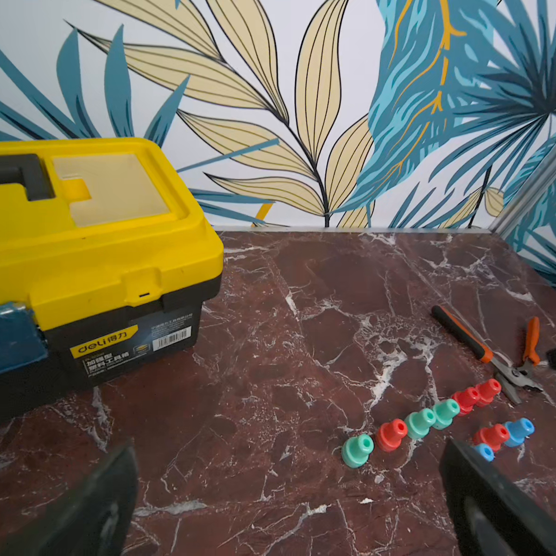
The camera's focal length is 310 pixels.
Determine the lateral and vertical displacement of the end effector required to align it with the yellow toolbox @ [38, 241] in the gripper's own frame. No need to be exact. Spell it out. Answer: Left by seventeen centimetres, up by one centimetre
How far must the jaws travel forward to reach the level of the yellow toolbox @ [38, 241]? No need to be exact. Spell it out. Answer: Thirteen centimetres
